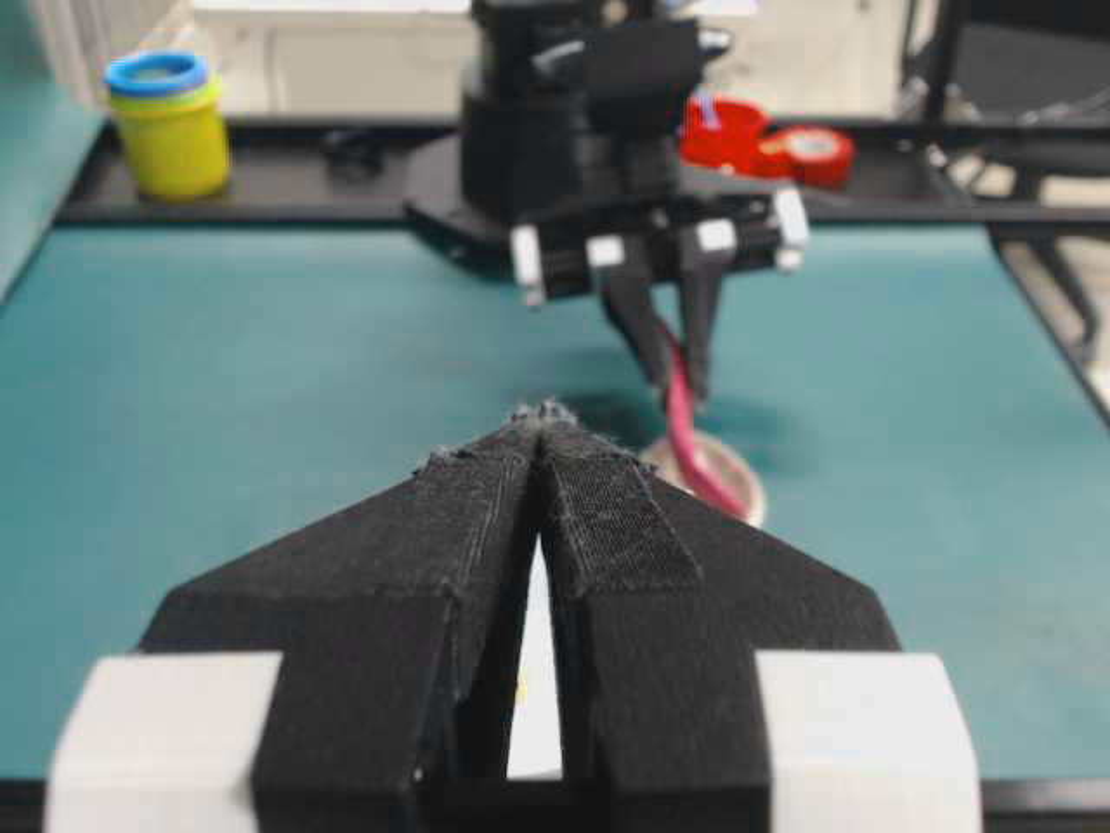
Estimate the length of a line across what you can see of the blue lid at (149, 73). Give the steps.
True size ≈ 6.5 cm
Endpoints: (106, 73), (207, 73)
Size in the image = 207 - 106 = 101 px
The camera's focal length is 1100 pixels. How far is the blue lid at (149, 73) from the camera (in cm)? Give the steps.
Distance from the camera = focal length * true size / size in the image = 1100 * 6.5 / 101 = 70.8 cm
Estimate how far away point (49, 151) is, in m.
0.745
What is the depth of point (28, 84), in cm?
72.5
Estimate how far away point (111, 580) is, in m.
0.483
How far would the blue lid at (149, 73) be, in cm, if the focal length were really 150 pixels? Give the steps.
Distance from the camera = focal length * true size / size in the image = 150 * 6.5 / 101 = 9.7 cm
